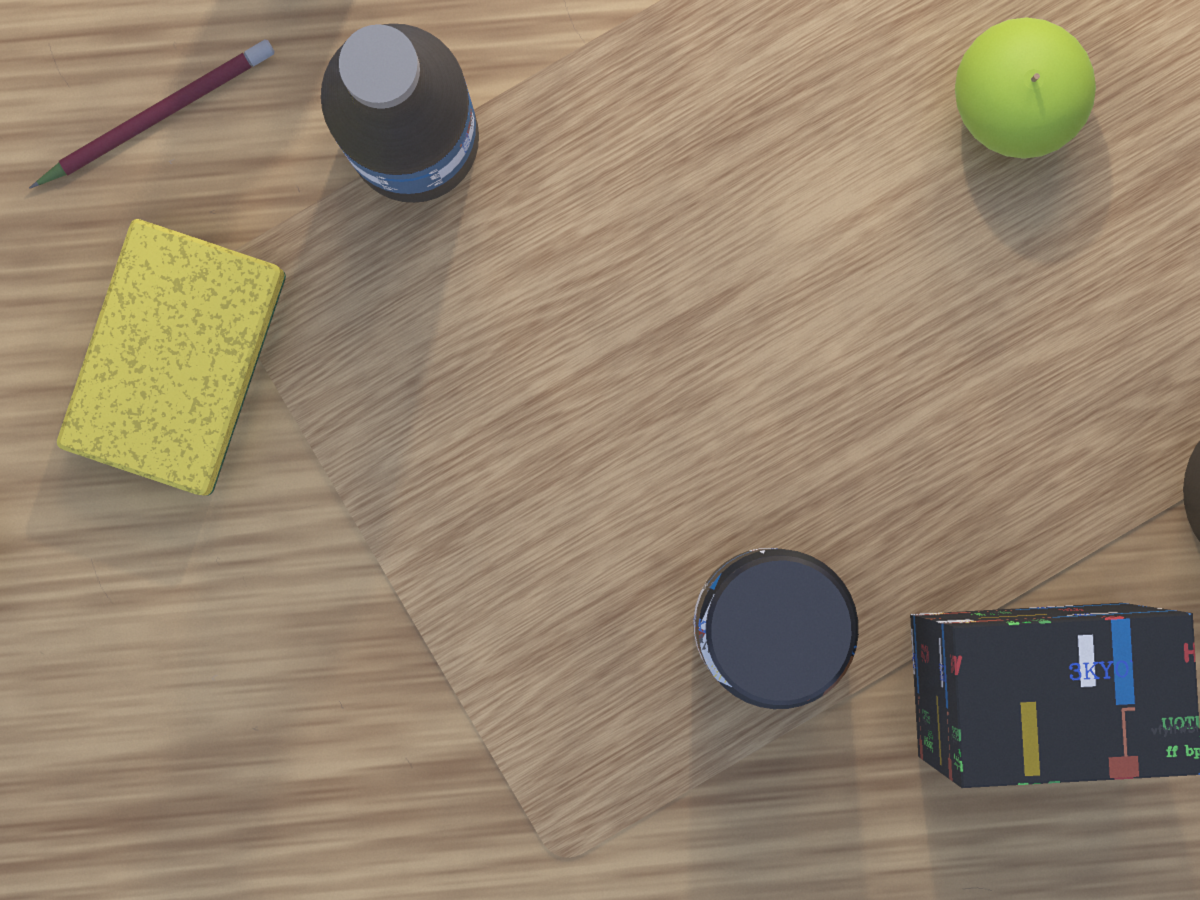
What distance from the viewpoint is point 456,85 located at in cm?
131.3

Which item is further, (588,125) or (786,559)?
(588,125)

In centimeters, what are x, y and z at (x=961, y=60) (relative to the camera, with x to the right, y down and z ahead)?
(16.1, -17.4, 143.7)

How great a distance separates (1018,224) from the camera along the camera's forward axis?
1460 mm

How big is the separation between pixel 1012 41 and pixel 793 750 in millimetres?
331

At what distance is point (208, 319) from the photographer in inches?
56.24

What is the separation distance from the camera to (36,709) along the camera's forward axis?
1.46 metres

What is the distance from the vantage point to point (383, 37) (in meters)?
1.23

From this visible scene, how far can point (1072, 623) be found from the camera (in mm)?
1280

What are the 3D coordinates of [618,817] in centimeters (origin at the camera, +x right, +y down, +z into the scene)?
(0.8, 16.6, 145.4)

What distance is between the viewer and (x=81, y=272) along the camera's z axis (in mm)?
1461

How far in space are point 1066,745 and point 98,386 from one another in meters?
0.46

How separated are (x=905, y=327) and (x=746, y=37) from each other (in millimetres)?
150

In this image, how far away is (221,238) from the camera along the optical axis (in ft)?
4.79

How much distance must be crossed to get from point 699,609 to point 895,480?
125mm
